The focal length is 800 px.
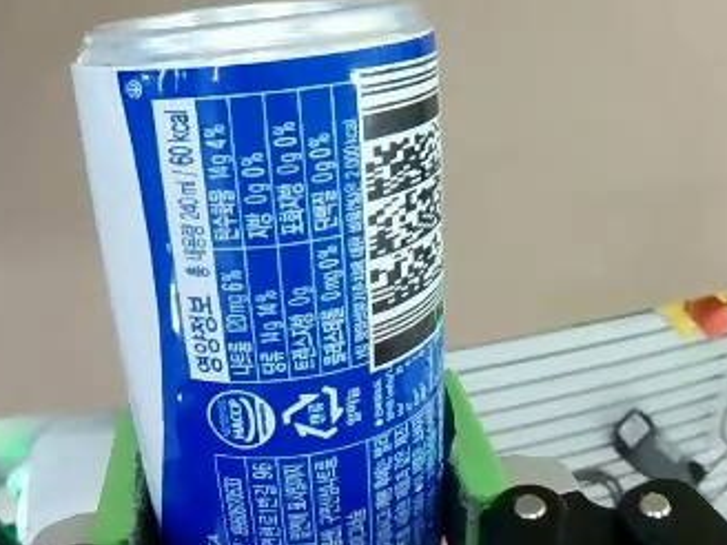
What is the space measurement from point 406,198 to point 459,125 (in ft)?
1.383

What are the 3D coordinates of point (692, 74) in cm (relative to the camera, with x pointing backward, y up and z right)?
(-54.2, 13.9, 24.2)

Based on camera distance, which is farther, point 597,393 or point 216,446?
point 597,393

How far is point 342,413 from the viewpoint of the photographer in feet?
0.359

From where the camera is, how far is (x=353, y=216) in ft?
0.332

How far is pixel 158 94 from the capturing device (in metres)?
0.093

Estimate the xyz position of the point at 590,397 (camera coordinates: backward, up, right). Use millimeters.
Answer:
(-869, -140, 254)

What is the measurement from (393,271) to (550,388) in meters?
0.776

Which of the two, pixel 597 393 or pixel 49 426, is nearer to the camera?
pixel 49 426

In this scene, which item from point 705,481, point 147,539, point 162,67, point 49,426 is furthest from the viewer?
point 705,481

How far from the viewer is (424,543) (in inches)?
5.01

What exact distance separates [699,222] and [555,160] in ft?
0.511

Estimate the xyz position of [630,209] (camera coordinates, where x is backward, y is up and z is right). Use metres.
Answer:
(-0.584, 0.045, 0.202)

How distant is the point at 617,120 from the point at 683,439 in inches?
22.05

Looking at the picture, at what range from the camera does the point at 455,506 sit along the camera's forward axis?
0.127m

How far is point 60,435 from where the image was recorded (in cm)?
68.4

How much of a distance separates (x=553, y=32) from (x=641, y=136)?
0.112 metres

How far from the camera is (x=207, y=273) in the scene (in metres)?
0.100

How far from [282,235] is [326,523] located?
0.045m

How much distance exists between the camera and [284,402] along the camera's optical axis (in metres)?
0.107

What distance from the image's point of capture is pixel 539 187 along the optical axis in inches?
21.74

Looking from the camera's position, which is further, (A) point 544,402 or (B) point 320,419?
(A) point 544,402

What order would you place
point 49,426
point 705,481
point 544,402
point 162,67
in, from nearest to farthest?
point 162,67 < point 49,426 < point 544,402 < point 705,481
